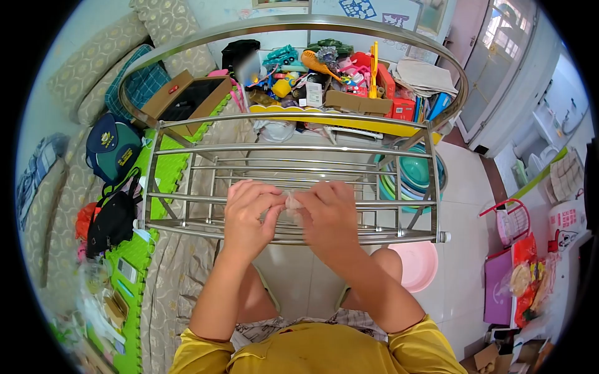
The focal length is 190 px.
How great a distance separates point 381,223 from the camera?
60.5 cm

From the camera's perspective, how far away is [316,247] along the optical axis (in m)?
0.237

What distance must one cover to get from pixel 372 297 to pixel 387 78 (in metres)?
0.968

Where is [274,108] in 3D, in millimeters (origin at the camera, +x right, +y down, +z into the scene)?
(-187, -428, 973)

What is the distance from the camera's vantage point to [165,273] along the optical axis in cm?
46.8

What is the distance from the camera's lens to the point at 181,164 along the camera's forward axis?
615mm

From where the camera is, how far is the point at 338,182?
265 millimetres

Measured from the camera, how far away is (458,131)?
1606mm

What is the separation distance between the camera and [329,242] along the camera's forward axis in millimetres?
226

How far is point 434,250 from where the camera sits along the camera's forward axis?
0.845 metres

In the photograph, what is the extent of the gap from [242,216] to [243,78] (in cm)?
92.6

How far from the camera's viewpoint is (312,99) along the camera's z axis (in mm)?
981

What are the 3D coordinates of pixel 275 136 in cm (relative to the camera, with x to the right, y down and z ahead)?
(-22.1, -33.8, 124.1)

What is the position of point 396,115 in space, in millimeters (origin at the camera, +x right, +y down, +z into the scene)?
(496, -406, 948)
